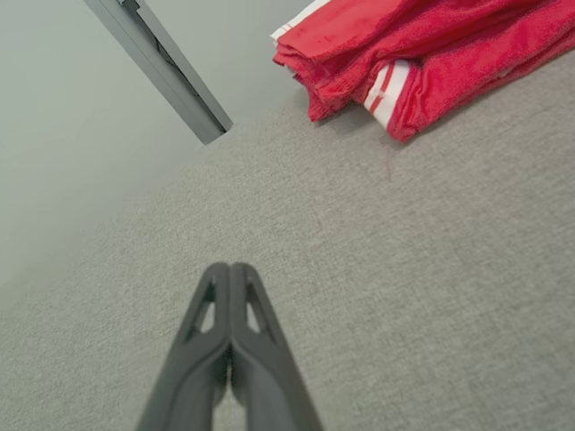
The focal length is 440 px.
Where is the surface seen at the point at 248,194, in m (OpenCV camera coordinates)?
(-0.029, -0.015, 0.316)

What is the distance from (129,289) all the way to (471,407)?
0.236 m

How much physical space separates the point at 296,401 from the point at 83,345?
27.4 cm

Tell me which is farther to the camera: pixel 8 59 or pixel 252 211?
pixel 8 59

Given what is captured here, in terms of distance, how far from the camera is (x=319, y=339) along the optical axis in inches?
7.91

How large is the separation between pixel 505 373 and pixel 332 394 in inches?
2.52

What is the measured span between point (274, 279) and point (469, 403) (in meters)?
0.113

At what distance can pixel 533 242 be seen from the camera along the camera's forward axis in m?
0.189

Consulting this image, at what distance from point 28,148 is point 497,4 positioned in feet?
2.328

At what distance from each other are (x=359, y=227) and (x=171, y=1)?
1.764ft

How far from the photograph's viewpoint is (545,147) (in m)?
0.218

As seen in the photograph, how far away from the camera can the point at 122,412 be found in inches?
8.91

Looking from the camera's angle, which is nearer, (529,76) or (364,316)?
(364,316)

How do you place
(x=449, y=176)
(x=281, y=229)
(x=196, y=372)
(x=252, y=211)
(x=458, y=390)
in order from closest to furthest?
(x=196, y=372), (x=458, y=390), (x=449, y=176), (x=281, y=229), (x=252, y=211)

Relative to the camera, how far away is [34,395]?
0.279 meters

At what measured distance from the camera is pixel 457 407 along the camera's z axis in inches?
6.25

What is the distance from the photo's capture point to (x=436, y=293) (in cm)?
19.2

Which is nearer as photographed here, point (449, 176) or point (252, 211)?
point (449, 176)

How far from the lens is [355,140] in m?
0.294

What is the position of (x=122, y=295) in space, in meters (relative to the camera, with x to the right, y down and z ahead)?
(-0.122, 0.058, 0.307)

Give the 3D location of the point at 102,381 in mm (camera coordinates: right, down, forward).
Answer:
(-114, 102, 251)

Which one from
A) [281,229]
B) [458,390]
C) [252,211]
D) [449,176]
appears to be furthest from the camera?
[252,211]

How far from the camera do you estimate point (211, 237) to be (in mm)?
300
